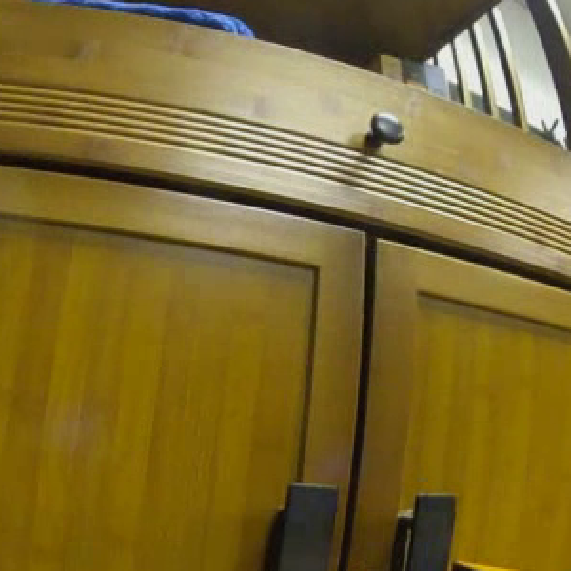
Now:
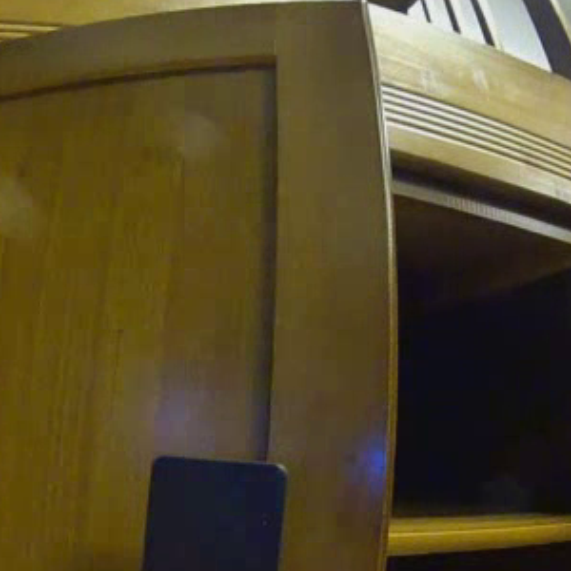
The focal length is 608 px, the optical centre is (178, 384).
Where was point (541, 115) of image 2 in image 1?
[552, 192]
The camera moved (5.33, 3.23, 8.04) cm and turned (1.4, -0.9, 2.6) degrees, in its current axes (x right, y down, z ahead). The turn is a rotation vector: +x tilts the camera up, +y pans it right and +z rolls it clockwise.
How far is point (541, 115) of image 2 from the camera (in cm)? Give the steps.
In image 1: (552, 192)
Lens distortion: too large to triangulate
Depth by eye ~ 34.7 cm
